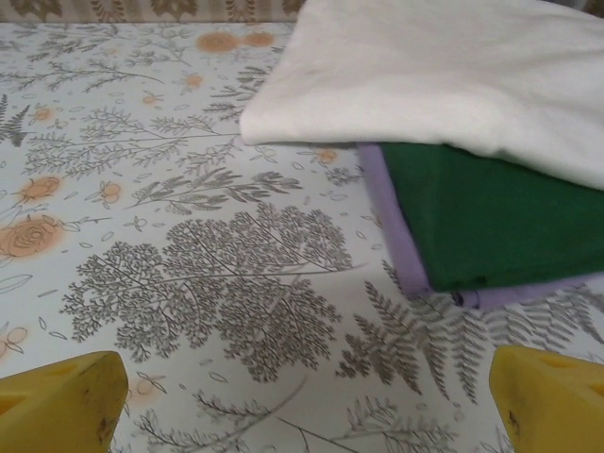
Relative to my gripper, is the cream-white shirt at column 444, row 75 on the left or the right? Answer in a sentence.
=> Relative to the gripper, the cream-white shirt at column 444, row 75 is on the right.
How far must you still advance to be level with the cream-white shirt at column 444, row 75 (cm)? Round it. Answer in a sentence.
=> Looking down the gripper's axis, the fingertips are behind the cream-white shirt at column 444, row 75 by 16 cm.
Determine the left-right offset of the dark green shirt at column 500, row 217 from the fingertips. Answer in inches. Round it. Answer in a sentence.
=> To line the gripper up with the dark green shirt at column 500, row 217, it needs to move 4 in right.
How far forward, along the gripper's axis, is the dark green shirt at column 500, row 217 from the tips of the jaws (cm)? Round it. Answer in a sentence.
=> The axial distance from the jaws to the dark green shirt at column 500, row 217 is 11 cm.
